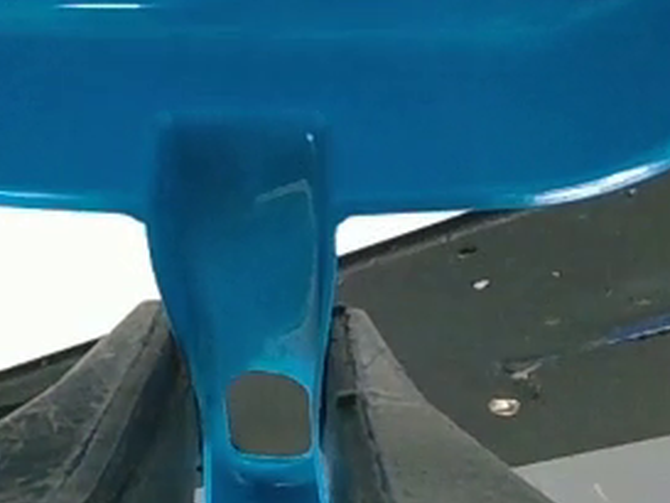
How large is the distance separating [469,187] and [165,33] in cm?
4.1

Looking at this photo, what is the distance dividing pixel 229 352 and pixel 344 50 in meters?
0.038

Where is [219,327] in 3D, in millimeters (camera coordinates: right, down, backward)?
(-13, 9, -122)

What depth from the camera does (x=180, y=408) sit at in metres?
0.101

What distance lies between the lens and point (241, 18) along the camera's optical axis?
0.125m

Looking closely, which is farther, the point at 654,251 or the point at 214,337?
the point at 654,251

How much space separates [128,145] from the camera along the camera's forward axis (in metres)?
0.116

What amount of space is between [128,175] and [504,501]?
0.058 metres

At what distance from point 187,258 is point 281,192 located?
13 mm

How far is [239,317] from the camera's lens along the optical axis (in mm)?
123

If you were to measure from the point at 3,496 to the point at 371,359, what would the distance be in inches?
1.94

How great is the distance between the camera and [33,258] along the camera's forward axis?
235 millimetres

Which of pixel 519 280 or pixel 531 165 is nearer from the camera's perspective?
pixel 531 165

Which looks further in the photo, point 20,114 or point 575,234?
point 575,234

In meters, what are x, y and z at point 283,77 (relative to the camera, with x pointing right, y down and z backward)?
(-0.006, -0.020, -0.122)

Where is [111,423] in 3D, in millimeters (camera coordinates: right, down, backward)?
(-20, 15, -96)

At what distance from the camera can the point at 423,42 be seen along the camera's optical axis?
124mm

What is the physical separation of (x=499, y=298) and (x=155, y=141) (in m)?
0.146

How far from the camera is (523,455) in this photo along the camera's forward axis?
0.336 metres

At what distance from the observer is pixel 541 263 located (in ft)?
0.771

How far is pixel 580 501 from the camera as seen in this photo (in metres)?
0.382
